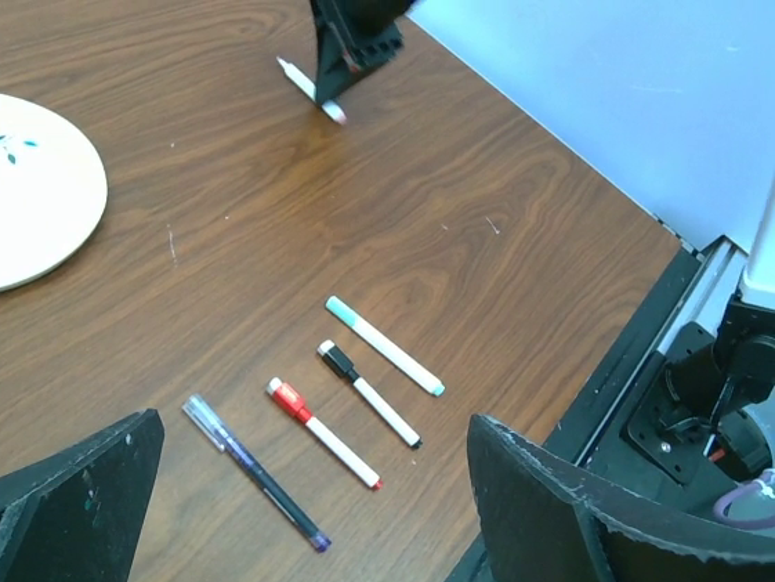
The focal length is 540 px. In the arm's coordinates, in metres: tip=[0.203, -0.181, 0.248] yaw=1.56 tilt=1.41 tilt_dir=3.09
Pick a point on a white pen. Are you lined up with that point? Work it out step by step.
White pen: at (335, 358)
Where the gripper would land if it went straight down: (229, 565)
Gap right in the picture ≈ 0.067 m
Gap up in the picture ≈ 0.155 m
Picture right, in the arm's axes = (cos(yaw), sin(yaw)) = (cos(1.56), sin(1.56)) = (0.011, 1.000)
Picture up, in the arm's axes = (-sin(yaw), cos(yaw)) = (-1.000, 0.011)
Move = gap right · picture right + gap up · picture up = 0.067 · (0.011, 1.000) + 0.155 · (-1.000, 0.011) = (-0.154, 0.069) m
Goal = tip + move = (0.203, -0.181) + (-0.154, 0.069) = (0.049, -0.112) m
Length of the move = √((-0.154)² + 0.069²) = 0.169 m
Lined up (within 0.02 m)? 0.169 ≥ 0.02, so no
